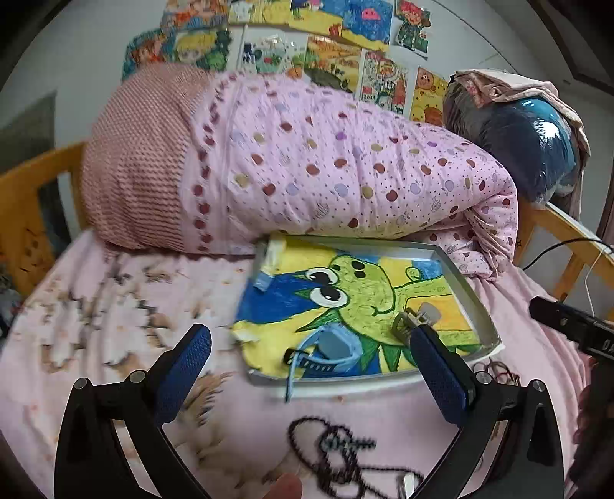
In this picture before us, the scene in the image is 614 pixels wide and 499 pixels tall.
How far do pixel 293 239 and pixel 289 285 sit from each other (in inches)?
3.42

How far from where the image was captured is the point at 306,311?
31.0 centimetres

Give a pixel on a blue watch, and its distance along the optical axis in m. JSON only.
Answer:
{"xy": [334, 344], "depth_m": 0.230}

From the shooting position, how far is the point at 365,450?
0.16 meters

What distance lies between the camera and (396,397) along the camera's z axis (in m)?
0.21

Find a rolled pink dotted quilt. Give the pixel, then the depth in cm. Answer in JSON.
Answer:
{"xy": [326, 169], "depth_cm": 32.3}

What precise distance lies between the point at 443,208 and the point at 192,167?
15.43 inches

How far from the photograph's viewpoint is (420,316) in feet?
0.86

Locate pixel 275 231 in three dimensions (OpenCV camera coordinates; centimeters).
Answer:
(-5.0, -4.1, 35.7)

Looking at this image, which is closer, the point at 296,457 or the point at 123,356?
the point at 296,457

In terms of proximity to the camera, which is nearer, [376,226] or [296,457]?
[296,457]

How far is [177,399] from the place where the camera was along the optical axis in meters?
0.07

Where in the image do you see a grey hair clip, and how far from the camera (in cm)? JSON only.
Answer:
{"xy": [413, 319], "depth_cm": 25.9}

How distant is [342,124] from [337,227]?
177 millimetres

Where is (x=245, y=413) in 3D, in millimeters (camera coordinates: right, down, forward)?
(-60, 148, 184)

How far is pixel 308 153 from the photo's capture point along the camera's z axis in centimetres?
32.5

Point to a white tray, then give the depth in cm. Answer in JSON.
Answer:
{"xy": [469, 292], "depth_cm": 33.3}

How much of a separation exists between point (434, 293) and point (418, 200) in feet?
0.53

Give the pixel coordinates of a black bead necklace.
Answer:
(338, 449)

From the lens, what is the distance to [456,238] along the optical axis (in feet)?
1.48

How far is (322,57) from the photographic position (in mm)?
732

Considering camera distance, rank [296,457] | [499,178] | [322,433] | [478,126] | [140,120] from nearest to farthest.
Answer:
[296,457] < [322,433] < [140,120] < [499,178] < [478,126]
